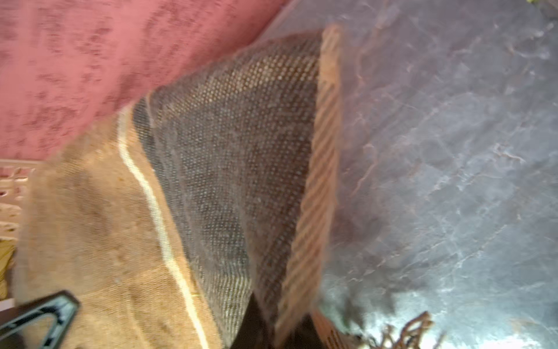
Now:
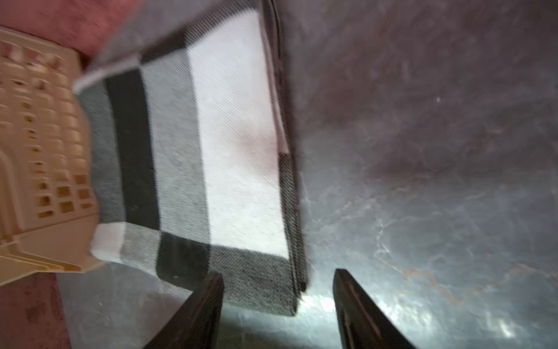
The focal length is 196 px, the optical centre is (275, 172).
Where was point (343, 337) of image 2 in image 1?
on the gripper
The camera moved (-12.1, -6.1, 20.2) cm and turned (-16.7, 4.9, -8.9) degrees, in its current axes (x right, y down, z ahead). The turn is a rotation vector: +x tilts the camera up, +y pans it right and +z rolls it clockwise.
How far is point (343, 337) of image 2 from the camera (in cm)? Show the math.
In image 1: it moves with the camera, so can't triangulate
Depth by eye ≈ 8.1 cm
